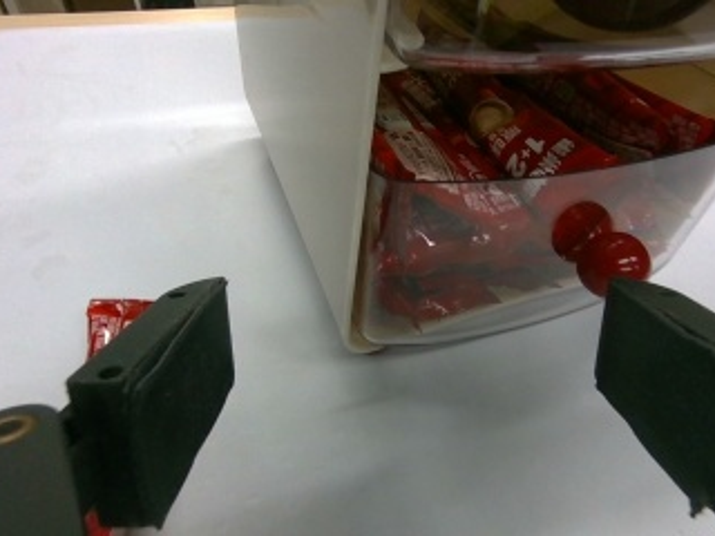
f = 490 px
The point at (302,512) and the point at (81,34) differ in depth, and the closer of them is the point at (302,512).
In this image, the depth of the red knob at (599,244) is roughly 11.8 cm.
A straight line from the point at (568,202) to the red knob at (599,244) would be 1.3 cm long.
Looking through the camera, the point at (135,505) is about 6.6 cm away.
